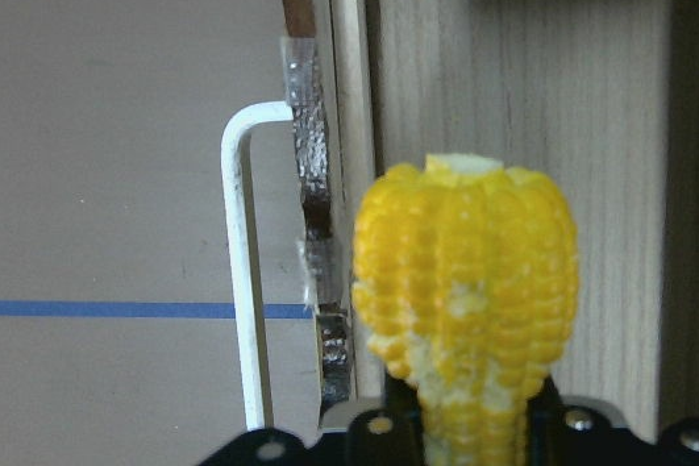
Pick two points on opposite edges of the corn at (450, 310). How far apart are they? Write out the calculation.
Physical size ≈ 4.3 cm
Edges: (357, 310), (574, 310)
Apparent size = 574 - 357 = 217 px
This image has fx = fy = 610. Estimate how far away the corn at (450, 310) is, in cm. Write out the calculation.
Depth = focal length × physical size / apparent size = 610 × 4.3 / 217 = 12.1 cm
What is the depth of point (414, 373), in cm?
11.9
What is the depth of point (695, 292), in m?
0.263
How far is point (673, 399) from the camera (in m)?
0.271
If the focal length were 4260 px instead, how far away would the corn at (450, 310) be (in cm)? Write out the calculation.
Depth = focal length × physical size / apparent size = 4260 × 4.3 / 217 = 84.4 cm
